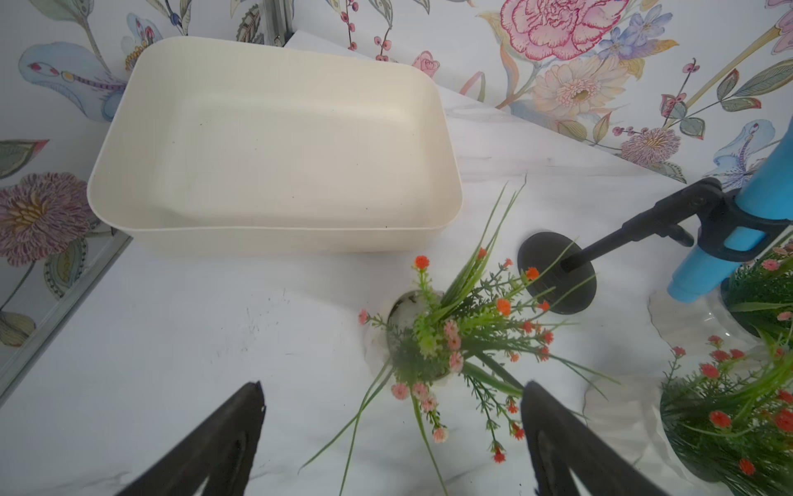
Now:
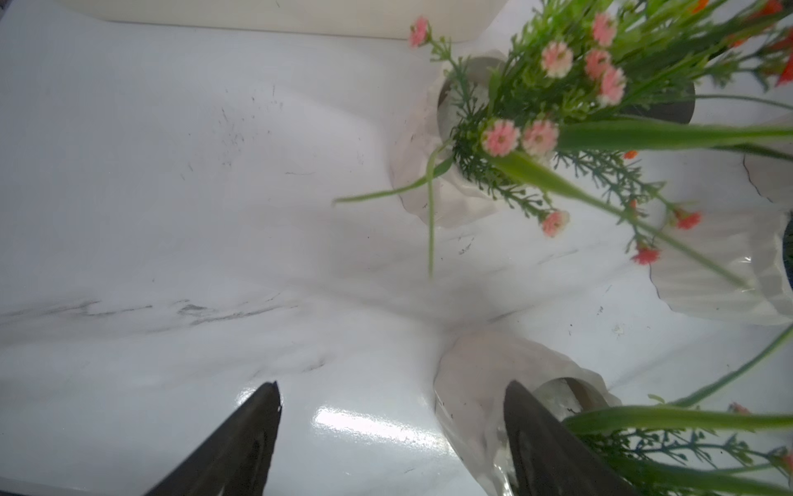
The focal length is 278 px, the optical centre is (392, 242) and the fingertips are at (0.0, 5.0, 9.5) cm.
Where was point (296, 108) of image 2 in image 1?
[299, 304]
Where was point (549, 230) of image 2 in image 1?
[438, 438]
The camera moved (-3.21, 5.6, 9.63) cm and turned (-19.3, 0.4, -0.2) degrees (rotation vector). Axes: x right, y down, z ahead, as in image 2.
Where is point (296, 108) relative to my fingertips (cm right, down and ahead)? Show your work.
Same point in image 1: (299, 304)
Lens distortion: small, but non-square pixels can throw off triangulation
Depth ≈ 21.7 cm
Right of the camera ≈ -7.5 cm
Down from the camera ≈ -9.7 cm
Offset = (right, down, depth) - fingertips = (-7.5, -9.7, 21.7) - (0.0, 5.0, 9.5) = (-7.5, -14.7, 12.2) cm
Between the fingers? no
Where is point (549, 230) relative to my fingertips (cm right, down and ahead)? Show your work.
Same point in image 1: (438, 438)
Lens distortion: small
With the camera's turn undone = (438, 438) rotated by (19.3, -0.4, 0.2) degrees = (429, 321)
Disparity in x = 429 - 549 = -120 px
Pixels from centre = 429 - 392 = 37 px
Depth = (focal length * move right - pixels from centre * move ahead) / disparity = (278 * (-3.21) - 37 * 9.63) / (-120) = (-892.38 - 356.31) / (-120) = -1248.69 / (-120) = 10.4 cm
Right of the camera = (x - centre x) * depth / focal length = (549 - 392) * 10.4 / 278 = 5.9 cm
Down from the camera = (y - centre y) * depth / focal length = (230 - 242) * 10.4 / 278 = -0.4 cm
Offset = (right, down, depth) - fingertips = (5.9, -0.4, 10.4) - (0.0, 5.0, 9.5) = (5.9, -5.4, 0.9) cm
Between the fingers? no
